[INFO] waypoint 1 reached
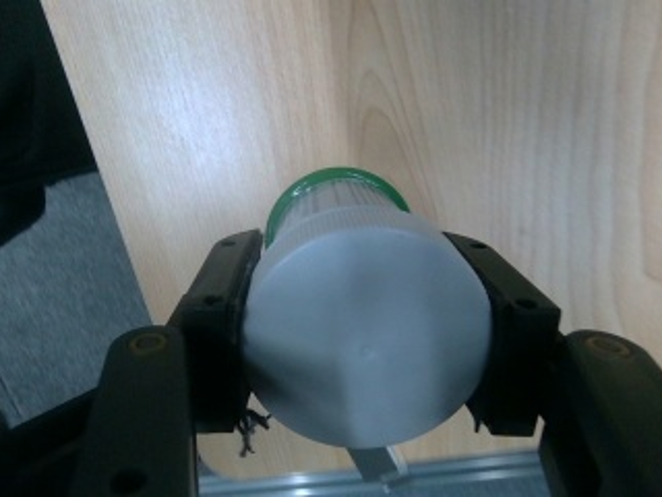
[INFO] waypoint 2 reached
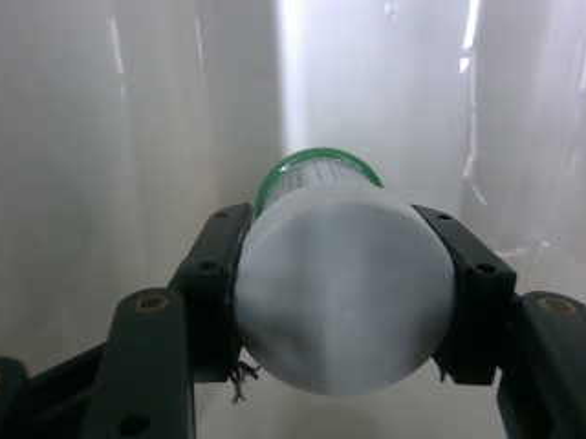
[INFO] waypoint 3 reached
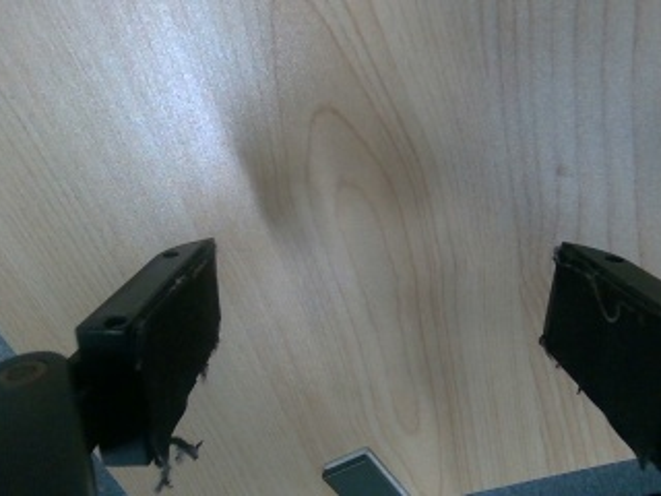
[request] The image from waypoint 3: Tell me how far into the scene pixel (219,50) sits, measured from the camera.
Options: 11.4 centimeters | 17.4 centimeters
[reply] 11.4 centimeters
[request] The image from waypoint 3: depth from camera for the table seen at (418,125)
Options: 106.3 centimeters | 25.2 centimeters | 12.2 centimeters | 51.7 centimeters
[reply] 12.2 centimeters
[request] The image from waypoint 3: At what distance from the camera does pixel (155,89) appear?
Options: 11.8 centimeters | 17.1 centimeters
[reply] 11.8 centimeters
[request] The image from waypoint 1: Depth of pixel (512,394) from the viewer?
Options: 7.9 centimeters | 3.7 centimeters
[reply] 7.9 centimeters
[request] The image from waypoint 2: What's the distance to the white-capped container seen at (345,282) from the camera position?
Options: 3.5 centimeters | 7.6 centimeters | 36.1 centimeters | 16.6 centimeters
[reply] 7.6 centimeters
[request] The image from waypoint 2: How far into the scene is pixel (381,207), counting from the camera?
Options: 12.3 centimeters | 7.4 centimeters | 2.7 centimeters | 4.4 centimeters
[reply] 7.4 centimeters
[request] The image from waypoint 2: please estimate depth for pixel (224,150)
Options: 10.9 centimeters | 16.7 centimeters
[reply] 16.7 centimeters
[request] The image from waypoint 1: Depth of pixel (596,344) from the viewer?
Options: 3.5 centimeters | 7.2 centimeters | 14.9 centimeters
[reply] 7.2 centimeters
